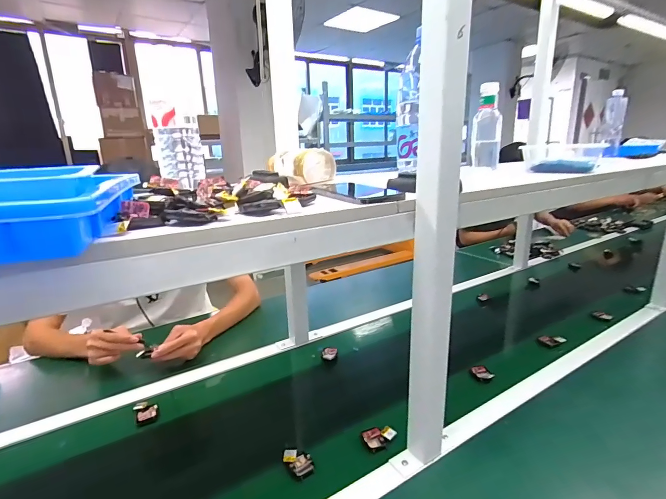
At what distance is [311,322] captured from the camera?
1.320 metres

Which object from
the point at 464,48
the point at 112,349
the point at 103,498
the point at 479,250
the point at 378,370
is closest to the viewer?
the point at 464,48

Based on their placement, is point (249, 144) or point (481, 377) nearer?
point (481, 377)

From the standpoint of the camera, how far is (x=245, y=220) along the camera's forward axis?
39.1 centimetres

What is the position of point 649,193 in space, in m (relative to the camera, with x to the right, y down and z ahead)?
(1.652, -0.292, 1.921)

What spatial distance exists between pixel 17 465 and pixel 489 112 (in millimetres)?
1125

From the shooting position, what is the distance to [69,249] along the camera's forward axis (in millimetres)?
265

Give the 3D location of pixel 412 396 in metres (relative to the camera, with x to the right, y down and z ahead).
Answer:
(0.122, 0.225, 0.562)

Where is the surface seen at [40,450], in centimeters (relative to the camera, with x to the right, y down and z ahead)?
(-49.9, 34.3, 62.7)

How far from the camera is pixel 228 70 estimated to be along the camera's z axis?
2.535 metres

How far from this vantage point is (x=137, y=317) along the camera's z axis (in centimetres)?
107.0

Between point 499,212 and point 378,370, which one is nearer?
point 378,370

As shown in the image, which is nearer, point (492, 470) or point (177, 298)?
point (492, 470)

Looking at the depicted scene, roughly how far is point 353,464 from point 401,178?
0.457 m

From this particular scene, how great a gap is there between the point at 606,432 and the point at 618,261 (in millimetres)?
1621

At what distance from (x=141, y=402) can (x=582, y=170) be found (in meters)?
1.009

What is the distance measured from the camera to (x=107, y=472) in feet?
2.216

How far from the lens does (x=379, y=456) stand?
59.0 centimetres

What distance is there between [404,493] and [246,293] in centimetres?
67.7

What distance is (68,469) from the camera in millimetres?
625

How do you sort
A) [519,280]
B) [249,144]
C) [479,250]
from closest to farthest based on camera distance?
[519,280], [479,250], [249,144]

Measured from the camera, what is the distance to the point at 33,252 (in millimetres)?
256

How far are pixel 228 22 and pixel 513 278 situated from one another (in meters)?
2.286
